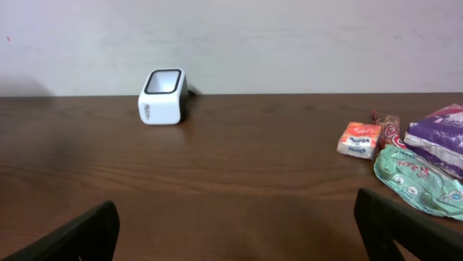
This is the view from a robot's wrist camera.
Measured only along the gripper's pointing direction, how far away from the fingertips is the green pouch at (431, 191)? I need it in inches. 5.8 inches.
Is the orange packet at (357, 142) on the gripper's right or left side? Right.
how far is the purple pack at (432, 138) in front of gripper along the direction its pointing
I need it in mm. 228 millimeters.
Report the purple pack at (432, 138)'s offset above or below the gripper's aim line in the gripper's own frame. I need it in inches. 3.1 inches down.
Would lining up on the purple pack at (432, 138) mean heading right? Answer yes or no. Yes.
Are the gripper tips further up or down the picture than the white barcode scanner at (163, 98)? Down.
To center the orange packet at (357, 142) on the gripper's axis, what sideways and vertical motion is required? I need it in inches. 7.8 inches right and 3.8 inches down.
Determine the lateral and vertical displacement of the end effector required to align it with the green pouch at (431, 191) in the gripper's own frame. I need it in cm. 23.6 centimeters right and 10.9 centimeters down.
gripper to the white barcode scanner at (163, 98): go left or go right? Left.
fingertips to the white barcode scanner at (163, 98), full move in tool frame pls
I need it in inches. 5.4 inches left, 2.8 inches down and 15.2 inches forward.
